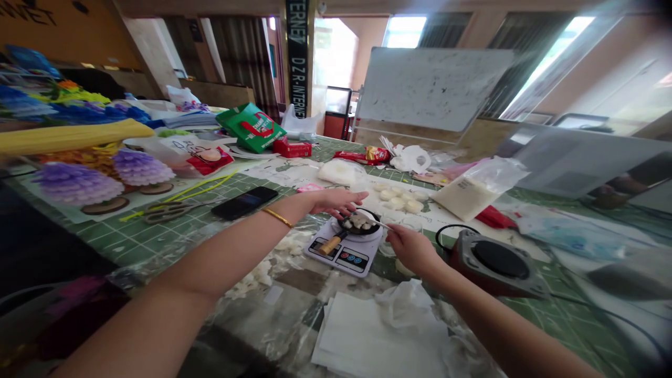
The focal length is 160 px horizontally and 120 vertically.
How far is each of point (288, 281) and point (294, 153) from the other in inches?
27.83

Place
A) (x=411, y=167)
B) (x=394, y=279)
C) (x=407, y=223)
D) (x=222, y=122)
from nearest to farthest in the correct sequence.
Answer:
(x=394, y=279), (x=407, y=223), (x=222, y=122), (x=411, y=167)

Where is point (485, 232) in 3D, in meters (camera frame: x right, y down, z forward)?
(0.448, 0.170, 0.503)

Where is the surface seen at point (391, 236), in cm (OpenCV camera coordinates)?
(9.9, 11.4, 30.9)

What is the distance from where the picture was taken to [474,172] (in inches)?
19.15

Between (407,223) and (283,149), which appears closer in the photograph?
(407,223)

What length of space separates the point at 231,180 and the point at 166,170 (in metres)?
0.163

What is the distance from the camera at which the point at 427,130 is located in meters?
2.032

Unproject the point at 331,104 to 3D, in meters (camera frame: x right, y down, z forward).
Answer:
(-0.130, -1.961, 2.816)

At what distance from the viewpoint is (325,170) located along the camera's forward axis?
633 mm

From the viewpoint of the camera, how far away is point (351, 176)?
63.9 centimetres

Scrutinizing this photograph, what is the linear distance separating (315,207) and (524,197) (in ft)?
3.339

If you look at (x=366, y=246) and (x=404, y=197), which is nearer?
(x=366, y=246)

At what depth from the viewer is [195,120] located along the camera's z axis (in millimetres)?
872

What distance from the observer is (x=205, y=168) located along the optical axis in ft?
1.806

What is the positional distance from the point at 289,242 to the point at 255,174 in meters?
0.422

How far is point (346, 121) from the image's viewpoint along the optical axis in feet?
9.682

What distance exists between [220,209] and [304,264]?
30.1 centimetres

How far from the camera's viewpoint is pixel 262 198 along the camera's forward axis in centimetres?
50.0

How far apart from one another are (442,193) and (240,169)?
29.95 inches

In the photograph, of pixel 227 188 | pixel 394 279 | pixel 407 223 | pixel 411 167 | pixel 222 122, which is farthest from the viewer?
pixel 411 167

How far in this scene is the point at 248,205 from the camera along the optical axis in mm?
467

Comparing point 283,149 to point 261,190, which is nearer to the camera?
point 261,190
